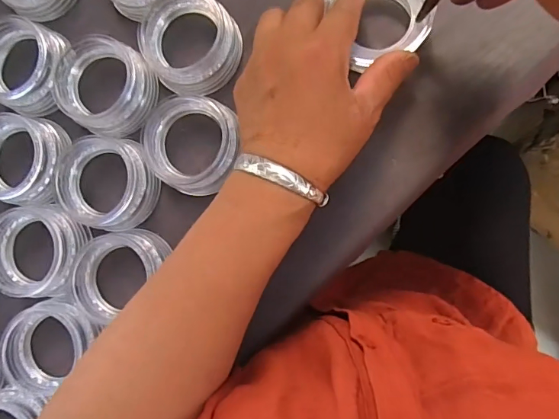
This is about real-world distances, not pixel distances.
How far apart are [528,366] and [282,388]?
0.125m

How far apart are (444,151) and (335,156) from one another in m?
0.095

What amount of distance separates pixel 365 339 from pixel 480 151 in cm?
35.3

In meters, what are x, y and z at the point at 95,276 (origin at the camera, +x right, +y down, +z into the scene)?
(-0.128, 0.046, 0.299)

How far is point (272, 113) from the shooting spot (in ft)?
0.766

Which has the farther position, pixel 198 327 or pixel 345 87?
pixel 345 87

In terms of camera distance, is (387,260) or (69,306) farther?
(387,260)

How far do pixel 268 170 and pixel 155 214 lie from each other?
0.120m

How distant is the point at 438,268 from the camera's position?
0.449m

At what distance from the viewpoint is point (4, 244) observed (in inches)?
12.00

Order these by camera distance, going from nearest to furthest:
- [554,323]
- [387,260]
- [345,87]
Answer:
[345,87] < [387,260] < [554,323]

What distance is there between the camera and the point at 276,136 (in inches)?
9.10

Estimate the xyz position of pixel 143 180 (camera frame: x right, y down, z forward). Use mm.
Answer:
(-94, -20, 296)

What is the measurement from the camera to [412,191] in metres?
0.287

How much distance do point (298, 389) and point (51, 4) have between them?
1.085 feet

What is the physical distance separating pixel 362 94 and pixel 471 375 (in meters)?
0.159

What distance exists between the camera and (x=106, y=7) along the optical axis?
1.061 feet

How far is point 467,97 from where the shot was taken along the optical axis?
27.9 cm

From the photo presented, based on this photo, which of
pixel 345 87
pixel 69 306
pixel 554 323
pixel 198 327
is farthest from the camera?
pixel 554 323

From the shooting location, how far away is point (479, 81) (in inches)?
10.99

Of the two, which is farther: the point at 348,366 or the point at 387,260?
the point at 387,260

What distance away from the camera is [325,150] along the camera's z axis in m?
0.228

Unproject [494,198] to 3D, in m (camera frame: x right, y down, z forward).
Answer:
(0.258, -0.014, 0.514)
